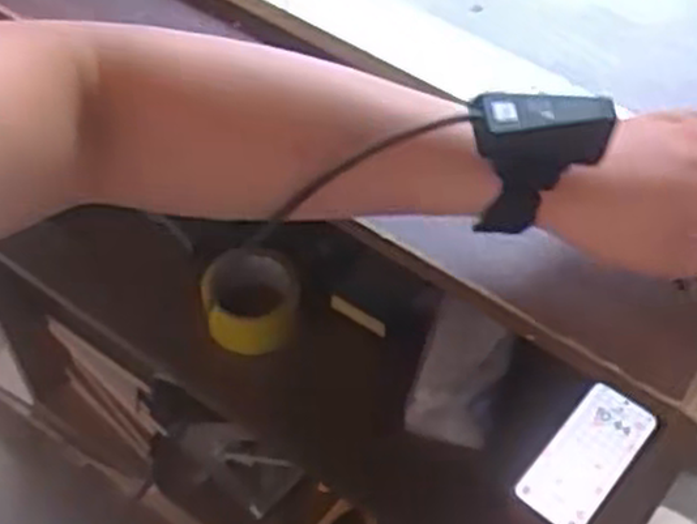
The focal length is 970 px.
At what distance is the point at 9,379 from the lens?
1469mm

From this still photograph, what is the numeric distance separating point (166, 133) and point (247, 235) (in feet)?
2.056

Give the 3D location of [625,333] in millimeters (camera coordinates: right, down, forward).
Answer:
(169, 44, 585)

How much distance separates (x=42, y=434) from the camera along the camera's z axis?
1.461 m

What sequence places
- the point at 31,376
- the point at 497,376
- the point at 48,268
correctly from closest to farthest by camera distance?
the point at 497,376, the point at 48,268, the point at 31,376

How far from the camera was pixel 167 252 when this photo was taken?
1115 millimetres

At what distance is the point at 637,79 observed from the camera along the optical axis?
70.2cm

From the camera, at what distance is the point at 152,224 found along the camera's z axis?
1119mm

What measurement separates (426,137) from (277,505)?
0.973m

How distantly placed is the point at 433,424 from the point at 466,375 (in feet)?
0.186

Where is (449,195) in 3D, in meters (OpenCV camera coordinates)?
(0.055, -0.036, 0.522)

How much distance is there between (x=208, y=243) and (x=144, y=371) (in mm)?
243

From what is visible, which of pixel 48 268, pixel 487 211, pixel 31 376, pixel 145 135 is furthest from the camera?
pixel 31 376

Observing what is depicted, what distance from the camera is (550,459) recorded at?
92.8cm

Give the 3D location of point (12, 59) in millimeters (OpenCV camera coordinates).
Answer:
(-143, -87, 427)

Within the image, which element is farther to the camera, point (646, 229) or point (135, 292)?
point (135, 292)

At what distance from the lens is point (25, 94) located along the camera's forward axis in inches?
16.90

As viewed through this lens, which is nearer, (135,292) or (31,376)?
(135,292)

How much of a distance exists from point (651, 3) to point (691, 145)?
0.784 feet

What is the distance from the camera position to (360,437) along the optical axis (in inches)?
39.41

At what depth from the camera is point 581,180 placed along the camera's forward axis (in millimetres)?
524

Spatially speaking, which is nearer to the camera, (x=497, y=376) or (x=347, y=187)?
(x=347, y=187)

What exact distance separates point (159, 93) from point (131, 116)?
0.060 feet
